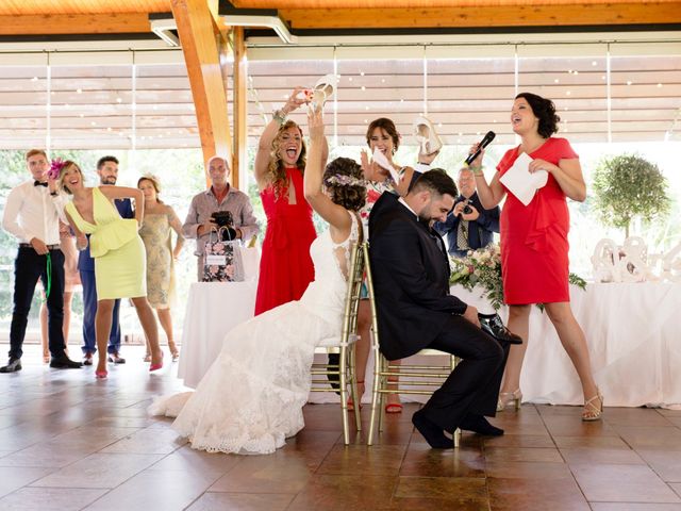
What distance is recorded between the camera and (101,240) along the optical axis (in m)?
6.60

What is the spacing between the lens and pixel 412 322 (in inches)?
148

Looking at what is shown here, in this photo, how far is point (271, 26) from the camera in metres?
8.23

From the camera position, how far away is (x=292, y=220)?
15.8 ft

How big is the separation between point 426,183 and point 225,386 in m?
1.23

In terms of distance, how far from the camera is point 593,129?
916cm

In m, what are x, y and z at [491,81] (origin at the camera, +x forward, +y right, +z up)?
(9.16, 1.52, 1.75)

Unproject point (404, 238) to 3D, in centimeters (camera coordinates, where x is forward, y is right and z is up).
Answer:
(375, 27, 7)

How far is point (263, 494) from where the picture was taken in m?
3.02

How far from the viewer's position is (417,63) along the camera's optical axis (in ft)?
30.1

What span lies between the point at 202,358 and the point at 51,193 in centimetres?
265

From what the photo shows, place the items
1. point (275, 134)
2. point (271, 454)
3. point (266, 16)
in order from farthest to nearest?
point (266, 16) > point (275, 134) > point (271, 454)

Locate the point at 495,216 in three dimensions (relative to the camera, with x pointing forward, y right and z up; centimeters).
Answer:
(597, 102, 26)

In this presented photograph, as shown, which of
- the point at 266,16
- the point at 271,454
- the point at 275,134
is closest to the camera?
the point at 271,454

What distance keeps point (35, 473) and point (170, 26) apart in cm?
577

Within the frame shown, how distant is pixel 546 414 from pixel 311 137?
6.70 feet

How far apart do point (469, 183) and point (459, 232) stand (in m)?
0.41

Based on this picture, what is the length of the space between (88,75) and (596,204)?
19.3ft

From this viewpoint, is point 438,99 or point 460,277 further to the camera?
point 438,99

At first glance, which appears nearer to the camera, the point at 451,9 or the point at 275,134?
the point at 275,134

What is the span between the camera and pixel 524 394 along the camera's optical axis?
5.19 m

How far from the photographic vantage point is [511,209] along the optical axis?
4.76 m

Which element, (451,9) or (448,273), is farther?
(451,9)
